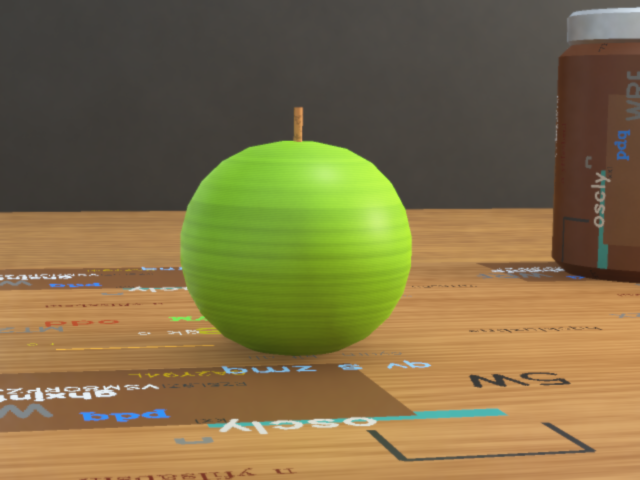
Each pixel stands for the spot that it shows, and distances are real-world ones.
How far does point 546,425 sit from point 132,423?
9.8 centimetres

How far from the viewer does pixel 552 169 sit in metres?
1.01

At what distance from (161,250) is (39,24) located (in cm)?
27.7

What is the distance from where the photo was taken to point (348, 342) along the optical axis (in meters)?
0.39

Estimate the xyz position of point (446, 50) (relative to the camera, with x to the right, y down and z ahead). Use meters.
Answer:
(0.094, -0.141, 0.979)

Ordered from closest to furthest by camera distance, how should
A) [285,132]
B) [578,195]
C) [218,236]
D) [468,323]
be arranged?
[218,236] → [468,323] → [578,195] → [285,132]

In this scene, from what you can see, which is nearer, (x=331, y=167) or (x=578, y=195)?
(x=331, y=167)

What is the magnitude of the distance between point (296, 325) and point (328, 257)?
0.02 meters

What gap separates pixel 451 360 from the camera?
0.39m

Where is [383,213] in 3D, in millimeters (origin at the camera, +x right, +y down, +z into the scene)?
(18, -8, 376)

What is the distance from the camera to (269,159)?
14.84 inches

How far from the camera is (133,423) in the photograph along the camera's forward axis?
1.019 ft

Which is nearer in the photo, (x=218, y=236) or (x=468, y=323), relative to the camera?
(x=218, y=236)

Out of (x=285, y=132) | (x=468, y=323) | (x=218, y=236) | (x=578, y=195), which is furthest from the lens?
(x=285, y=132)

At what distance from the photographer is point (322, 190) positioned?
369 mm

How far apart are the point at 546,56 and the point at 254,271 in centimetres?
68.1

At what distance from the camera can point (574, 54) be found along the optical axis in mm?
582

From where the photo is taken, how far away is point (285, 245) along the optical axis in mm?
363

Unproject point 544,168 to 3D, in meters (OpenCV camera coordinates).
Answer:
(0.172, -0.055, 1.012)

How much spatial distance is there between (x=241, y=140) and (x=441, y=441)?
2.165 feet

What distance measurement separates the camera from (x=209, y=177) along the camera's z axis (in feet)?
1.27

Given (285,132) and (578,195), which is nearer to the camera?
(578,195)

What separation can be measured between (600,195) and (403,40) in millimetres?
421
